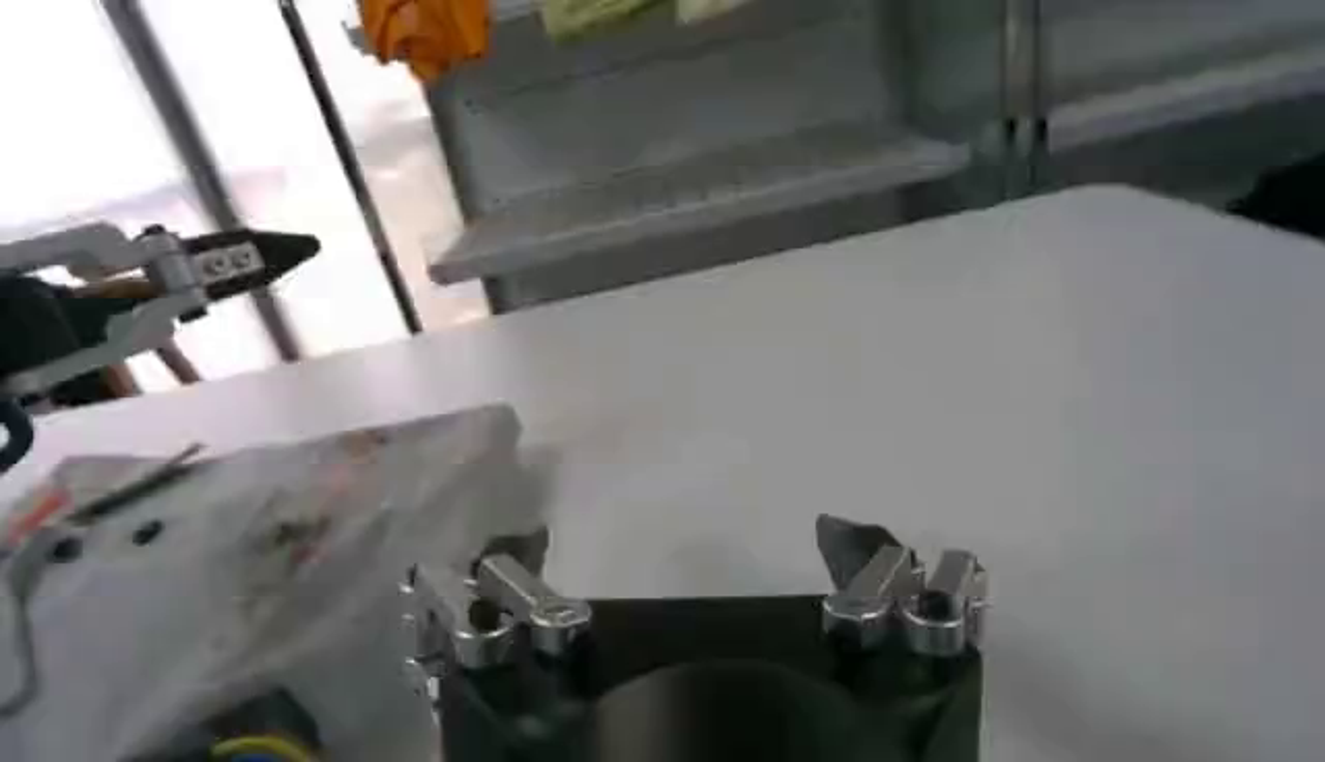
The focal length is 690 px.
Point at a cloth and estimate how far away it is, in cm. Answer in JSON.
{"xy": [425, 32], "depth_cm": 98.6}
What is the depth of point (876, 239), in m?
0.594
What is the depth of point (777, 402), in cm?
38.2
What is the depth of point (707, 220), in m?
1.117
